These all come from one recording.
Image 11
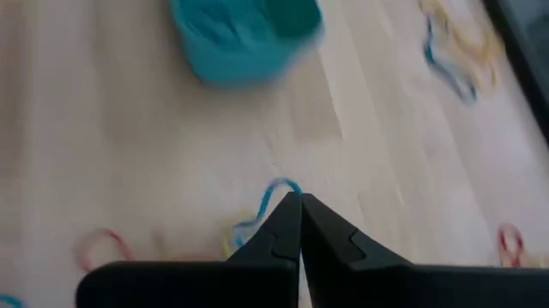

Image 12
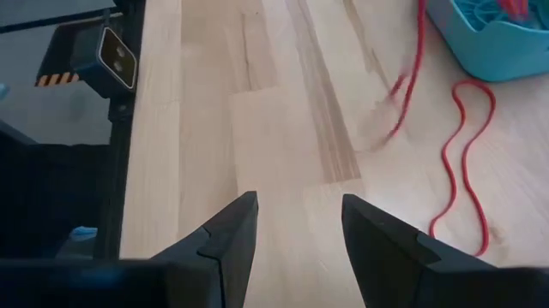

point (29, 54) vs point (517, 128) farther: Point (29, 54)
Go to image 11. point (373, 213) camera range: 24.3 centimetres
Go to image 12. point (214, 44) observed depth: 28.7 centimetres
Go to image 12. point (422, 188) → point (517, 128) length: 9.3 centimetres
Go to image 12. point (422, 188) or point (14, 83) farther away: Point (14, 83)
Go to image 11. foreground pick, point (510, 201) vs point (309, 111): Point (309, 111)
